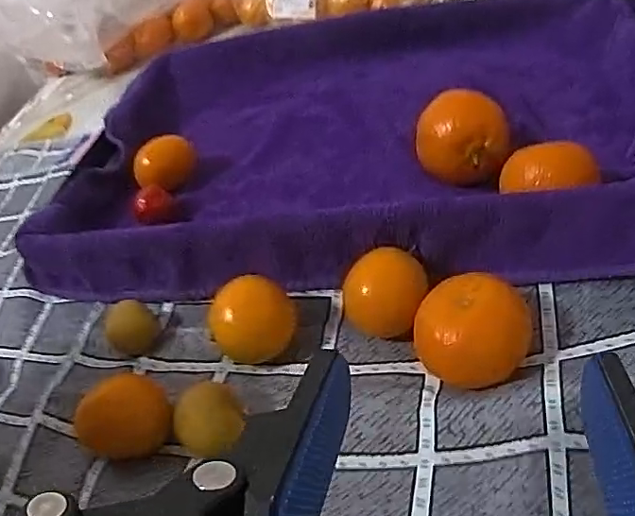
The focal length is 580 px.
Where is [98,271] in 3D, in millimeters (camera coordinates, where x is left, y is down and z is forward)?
(107, 8, 270)

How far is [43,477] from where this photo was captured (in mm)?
211

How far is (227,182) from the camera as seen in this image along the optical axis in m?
0.32

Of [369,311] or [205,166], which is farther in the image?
[205,166]

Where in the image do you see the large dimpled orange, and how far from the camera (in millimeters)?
(474, 331), 180 millimeters

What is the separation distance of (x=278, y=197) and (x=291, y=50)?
145mm

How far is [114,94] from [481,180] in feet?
1.20

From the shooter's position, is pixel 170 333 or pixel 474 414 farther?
pixel 170 333

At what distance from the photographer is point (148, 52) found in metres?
0.52

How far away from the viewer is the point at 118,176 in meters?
0.33

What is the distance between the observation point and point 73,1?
0.43m

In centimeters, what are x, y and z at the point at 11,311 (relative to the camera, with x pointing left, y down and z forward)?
(17.8, 3.2, 30.1)

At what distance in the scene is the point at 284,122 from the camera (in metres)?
0.35

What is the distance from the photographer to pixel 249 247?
0.777 ft

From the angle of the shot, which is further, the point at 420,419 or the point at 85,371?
the point at 85,371

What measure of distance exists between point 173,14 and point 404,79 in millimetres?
291

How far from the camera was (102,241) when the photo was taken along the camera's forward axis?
0.26 metres

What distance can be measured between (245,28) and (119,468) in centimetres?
42.4

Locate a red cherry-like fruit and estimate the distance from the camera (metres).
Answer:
[156,203], 0.295 metres
